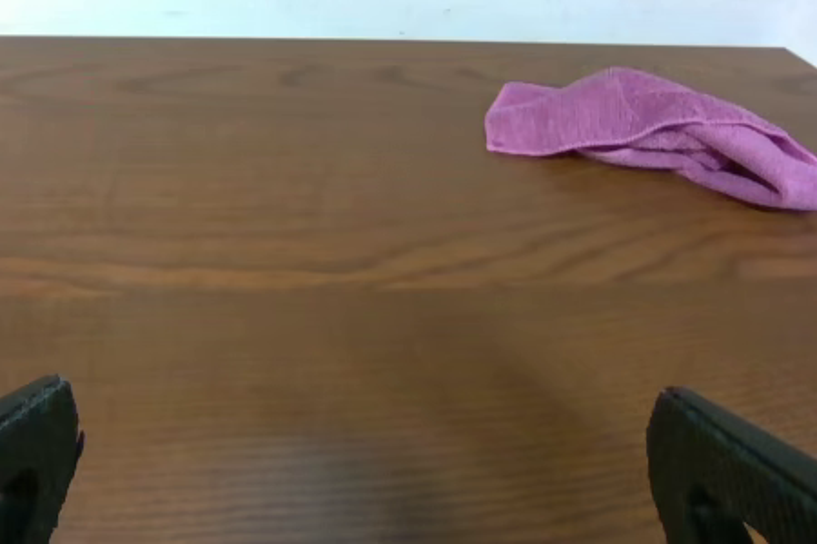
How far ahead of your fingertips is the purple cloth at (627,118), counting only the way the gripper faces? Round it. Around 34 centimeters.
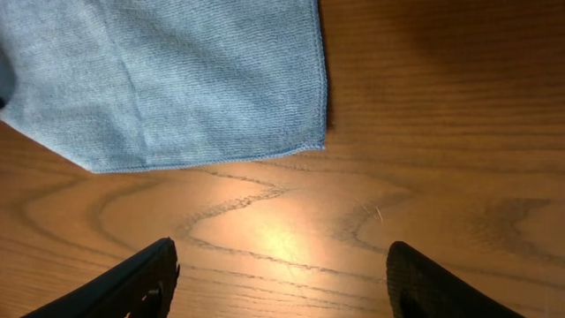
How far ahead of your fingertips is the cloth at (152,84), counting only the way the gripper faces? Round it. Around 15 centimeters.
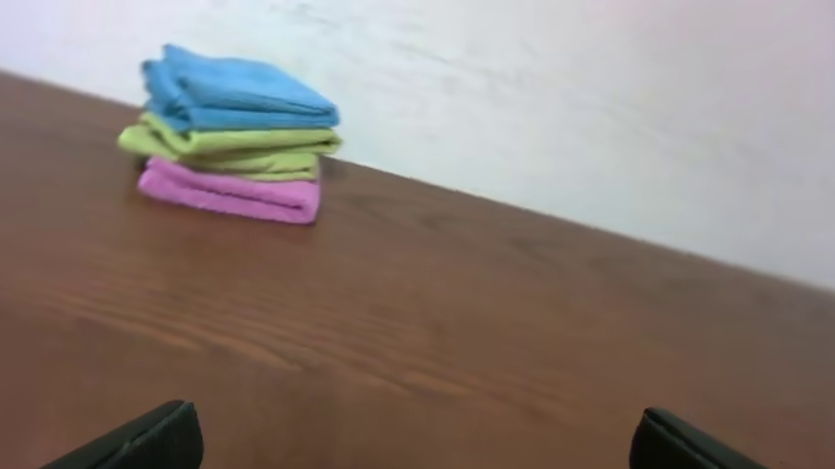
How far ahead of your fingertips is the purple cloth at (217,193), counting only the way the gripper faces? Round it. Around 34 centimeters.
